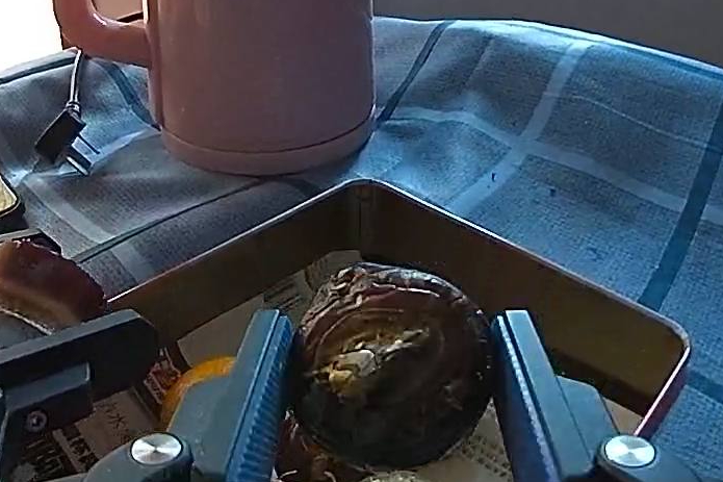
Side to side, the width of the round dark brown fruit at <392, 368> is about 4 centimetres.
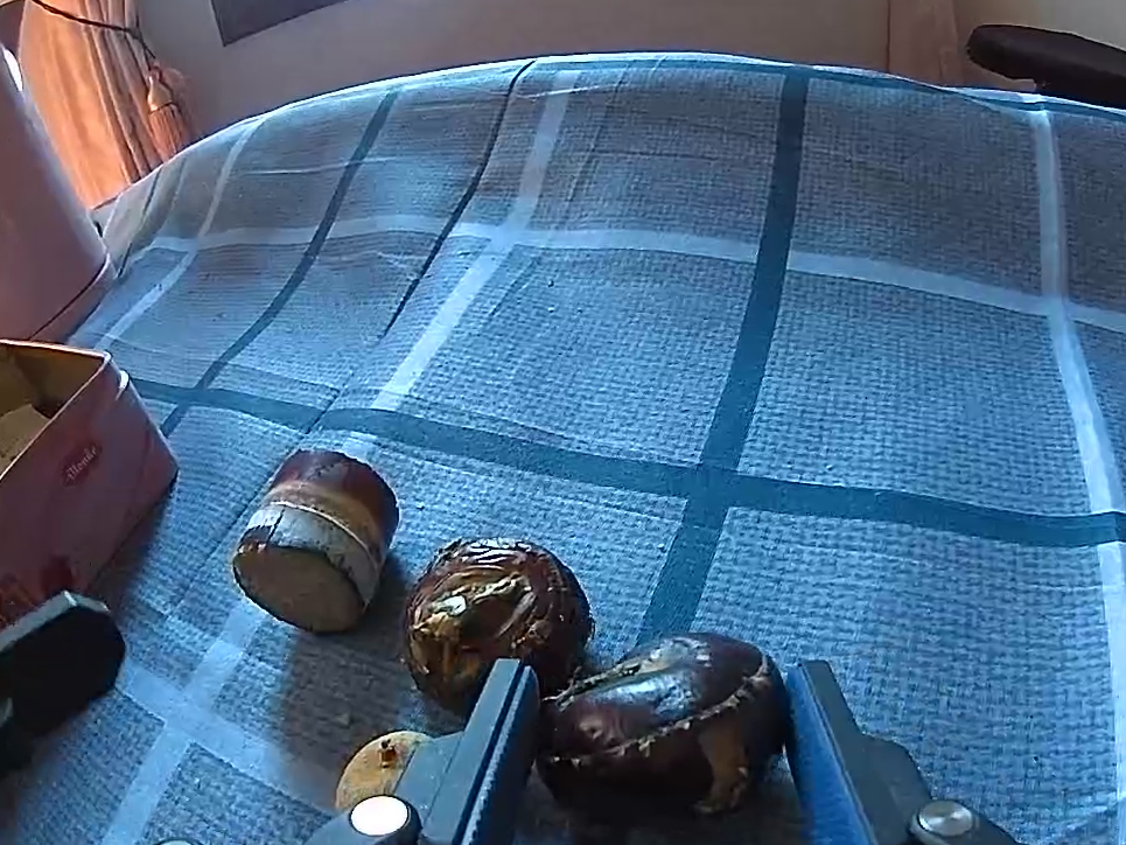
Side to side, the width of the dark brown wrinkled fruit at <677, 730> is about 4 centimetres.
